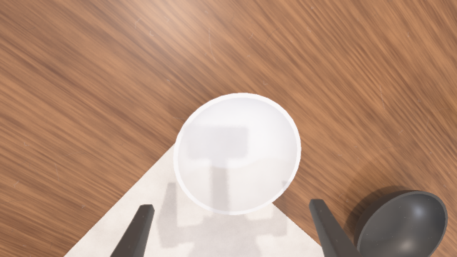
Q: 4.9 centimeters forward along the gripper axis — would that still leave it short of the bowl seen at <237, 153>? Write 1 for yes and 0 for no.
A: 1
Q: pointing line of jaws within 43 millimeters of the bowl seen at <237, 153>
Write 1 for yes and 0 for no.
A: 1
